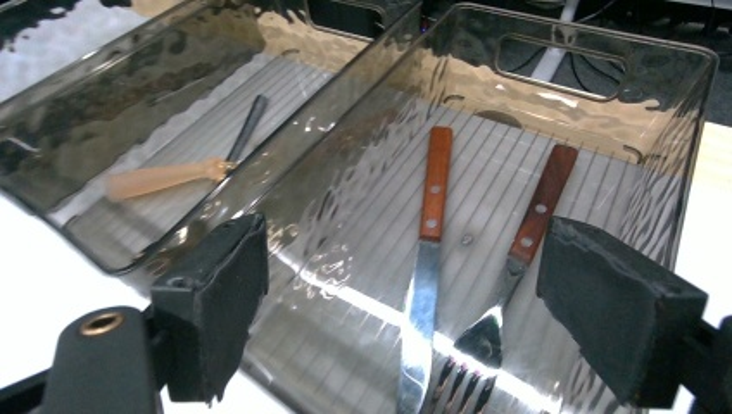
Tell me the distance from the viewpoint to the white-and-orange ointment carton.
This photo doesn't show any white-and-orange ointment carton.
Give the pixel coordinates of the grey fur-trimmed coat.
I can't answer that: there isn't a grey fur-trimmed coat in the photo.
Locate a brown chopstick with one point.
I can't see the brown chopstick here.
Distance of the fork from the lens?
21.1 centimetres or so.
